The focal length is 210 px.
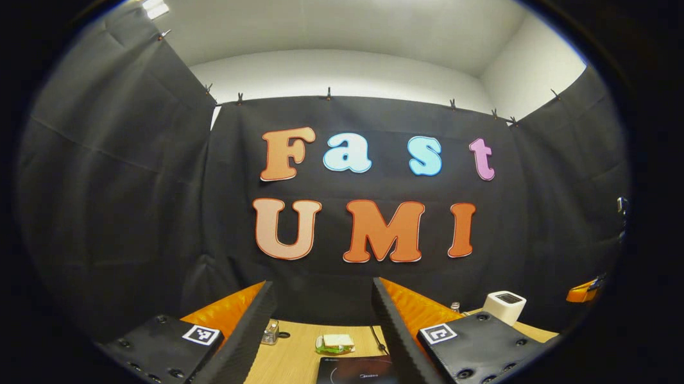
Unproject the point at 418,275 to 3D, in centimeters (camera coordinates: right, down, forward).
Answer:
(35.4, 42.4, 80.8)

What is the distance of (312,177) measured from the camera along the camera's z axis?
0.90 metres

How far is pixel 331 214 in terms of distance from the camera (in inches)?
33.83

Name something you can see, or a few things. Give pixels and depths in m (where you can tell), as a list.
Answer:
- jar (270, 332): 0.524 m
- table (287, 367)
- cooktop (360, 383)
- toaster (504, 306)
- sandwich (335, 343): 0.519 m

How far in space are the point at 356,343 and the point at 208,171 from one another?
1103 millimetres

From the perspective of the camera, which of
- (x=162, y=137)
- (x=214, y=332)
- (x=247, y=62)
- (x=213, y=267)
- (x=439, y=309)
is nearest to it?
(x=214, y=332)

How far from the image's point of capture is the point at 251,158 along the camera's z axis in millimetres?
920

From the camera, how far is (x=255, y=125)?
3.078ft

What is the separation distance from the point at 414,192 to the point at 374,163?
22.8cm

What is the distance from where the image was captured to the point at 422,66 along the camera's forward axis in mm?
1756

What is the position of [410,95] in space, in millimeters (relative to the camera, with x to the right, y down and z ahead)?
(671, -1016, 1669)

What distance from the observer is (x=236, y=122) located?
36.23 inches

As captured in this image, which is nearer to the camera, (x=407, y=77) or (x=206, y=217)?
(x=206, y=217)

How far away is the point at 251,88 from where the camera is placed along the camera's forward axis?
1.62 meters

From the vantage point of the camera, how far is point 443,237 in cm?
82.1

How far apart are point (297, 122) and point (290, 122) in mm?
36

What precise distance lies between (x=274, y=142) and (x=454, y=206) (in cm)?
91.2

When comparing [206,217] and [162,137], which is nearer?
[162,137]
